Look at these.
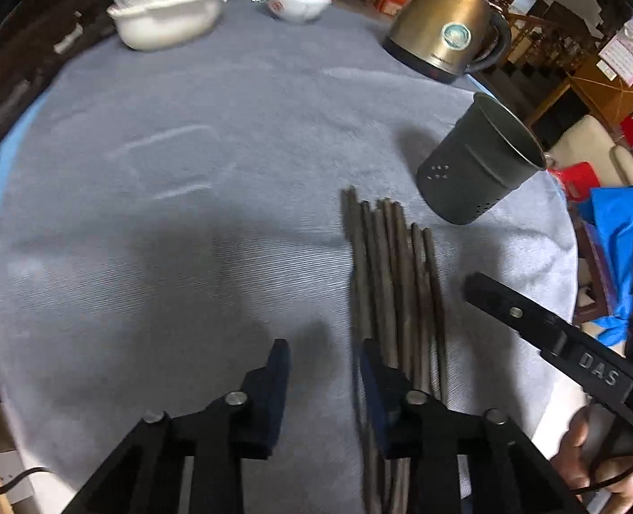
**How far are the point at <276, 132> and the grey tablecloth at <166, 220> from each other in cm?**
13.2

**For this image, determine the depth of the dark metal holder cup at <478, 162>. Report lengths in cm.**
18.1

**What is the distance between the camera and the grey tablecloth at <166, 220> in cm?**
18.3

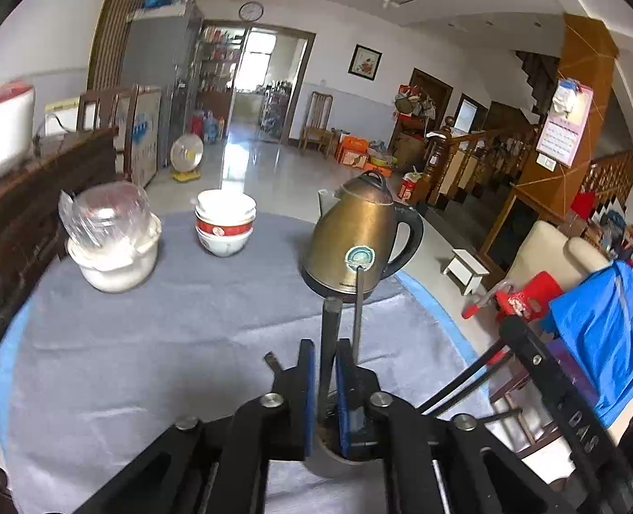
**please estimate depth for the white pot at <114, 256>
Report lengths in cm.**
33.5

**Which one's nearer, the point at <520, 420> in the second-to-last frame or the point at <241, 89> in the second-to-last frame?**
point at <520, 420> in the second-to-last frame

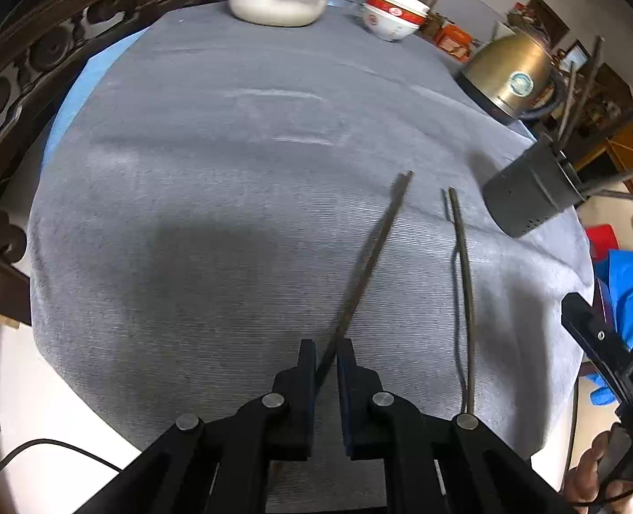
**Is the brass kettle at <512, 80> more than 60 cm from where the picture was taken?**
no

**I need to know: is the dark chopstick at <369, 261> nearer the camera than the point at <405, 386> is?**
no

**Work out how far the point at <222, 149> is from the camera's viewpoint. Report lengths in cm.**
18.0

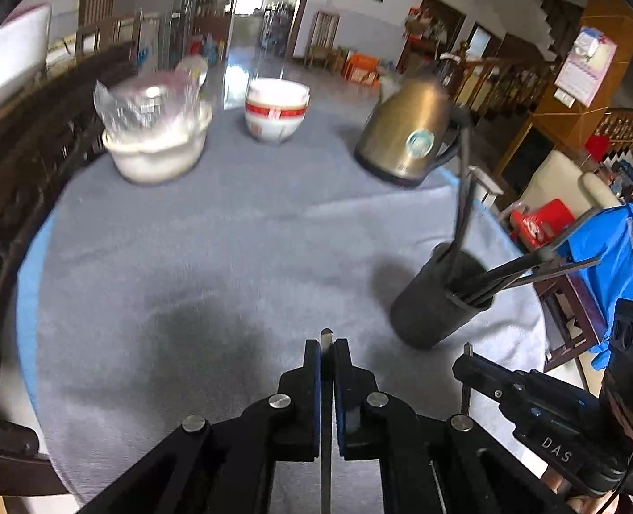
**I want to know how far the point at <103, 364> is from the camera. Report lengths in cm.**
19.4

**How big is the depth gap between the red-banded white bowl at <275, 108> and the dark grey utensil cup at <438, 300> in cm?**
19.3

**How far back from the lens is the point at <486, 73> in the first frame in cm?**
203.8

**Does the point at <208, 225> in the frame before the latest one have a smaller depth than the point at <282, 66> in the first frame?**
yes

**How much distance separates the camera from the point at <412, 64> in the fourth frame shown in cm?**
364.9

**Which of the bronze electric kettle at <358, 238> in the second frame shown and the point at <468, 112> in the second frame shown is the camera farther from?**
point at <468, 112> in the second frame shown

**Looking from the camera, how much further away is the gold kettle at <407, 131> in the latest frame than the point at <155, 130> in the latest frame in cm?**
12.5

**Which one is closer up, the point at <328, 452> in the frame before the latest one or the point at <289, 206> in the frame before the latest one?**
point at <328, 452> in the frame before the latest one

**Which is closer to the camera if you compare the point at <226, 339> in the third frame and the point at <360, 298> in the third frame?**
point at <226, 339> in the third frame

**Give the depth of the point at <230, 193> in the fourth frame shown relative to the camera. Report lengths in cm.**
38.3

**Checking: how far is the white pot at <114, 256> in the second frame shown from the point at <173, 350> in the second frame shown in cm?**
17.0

